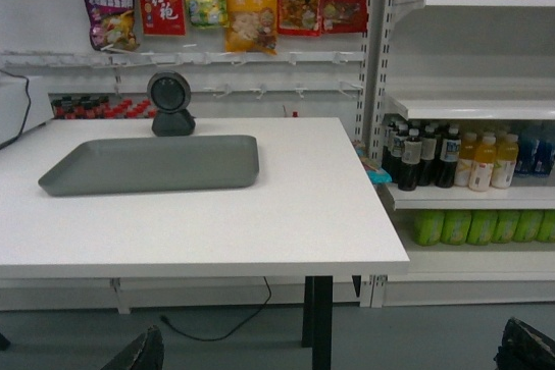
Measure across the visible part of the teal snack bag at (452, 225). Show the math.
Actual span ≈ 10.4 cm
Edges: (443, 224), (469, 229)
Span in the image = √((469 − 443)² + (229 − 224)²) = 26 px
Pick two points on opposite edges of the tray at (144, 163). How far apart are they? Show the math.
Actual span ≈ 35.2 cm
Edges: (51, 168), (257, 159)
Span in the image = √((257 − 51)² + (168 − 159)²) = 206 px
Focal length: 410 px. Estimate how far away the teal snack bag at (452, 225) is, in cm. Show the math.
Distance = focal length × actual span ÷ span in the image = 410 × 10.4 ÷ 26 = 164.0 cm
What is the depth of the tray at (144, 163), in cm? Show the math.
Distance = focal length × actual span ÷ span in the image = 410 × 35.2 ÷ 206 = 70.1 cm
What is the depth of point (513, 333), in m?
0.093
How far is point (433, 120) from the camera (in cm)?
144.5
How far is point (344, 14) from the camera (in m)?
1.354
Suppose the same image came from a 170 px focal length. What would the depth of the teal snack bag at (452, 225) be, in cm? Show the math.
Distance = focal length × actual span ÷ span in the image = 170 × 10.4 ÷ 26 = 68.0 cm
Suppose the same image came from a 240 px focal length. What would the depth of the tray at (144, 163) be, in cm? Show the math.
Distance = focal length × actual span ÷ span in the image = 240 × 35.2 ÷ 206 = 41.0 cm
